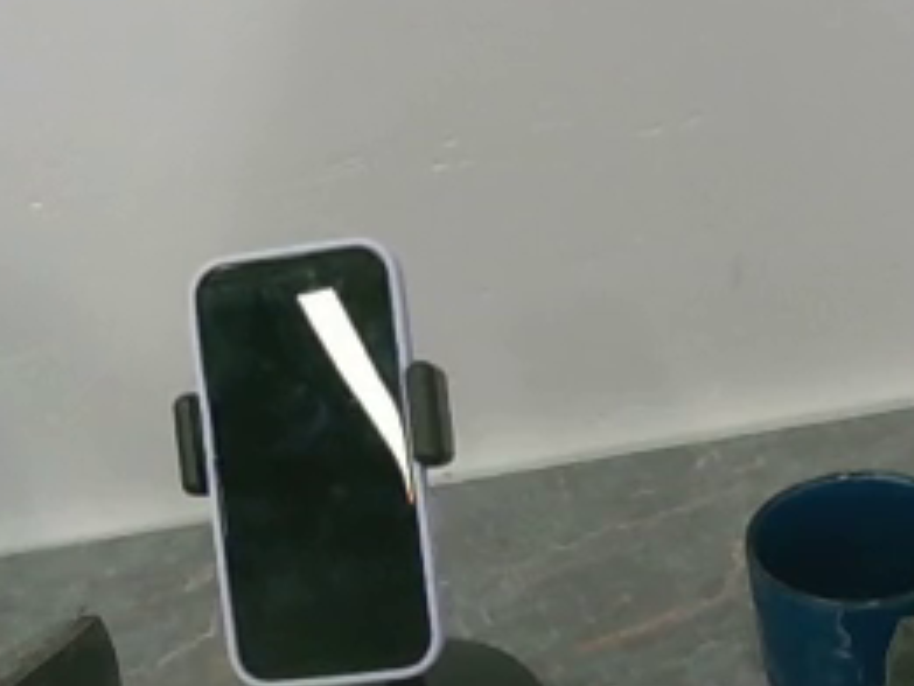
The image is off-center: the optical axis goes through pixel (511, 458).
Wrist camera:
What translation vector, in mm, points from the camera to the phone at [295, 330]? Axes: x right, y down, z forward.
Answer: (-73, -43, 462)
